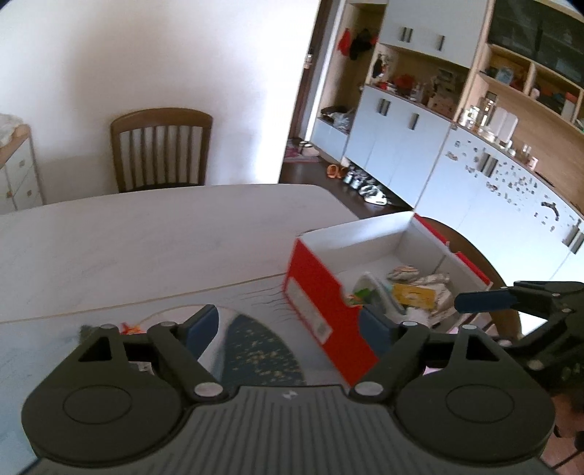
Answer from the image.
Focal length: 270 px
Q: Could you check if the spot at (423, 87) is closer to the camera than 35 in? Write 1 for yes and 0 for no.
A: 0
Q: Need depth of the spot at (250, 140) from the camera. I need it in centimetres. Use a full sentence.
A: The spot at (250, 140) lies at roughly 129 cm from the camera.
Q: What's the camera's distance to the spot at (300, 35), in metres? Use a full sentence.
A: The spot at (300, 35) appears at a camera distance of 1.02 m.
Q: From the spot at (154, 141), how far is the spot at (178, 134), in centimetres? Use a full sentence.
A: The direct distance between the spot at (154, 141) and the spot at (178, 134) works out to 11 cm.
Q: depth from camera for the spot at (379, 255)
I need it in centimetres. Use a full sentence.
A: Measured from the camera, the spot at (379, 255) is 51 cm away.
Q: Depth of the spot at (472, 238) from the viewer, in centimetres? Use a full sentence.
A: In camera coordinates, the spot at (472, 238) has a depth of 165 cm.
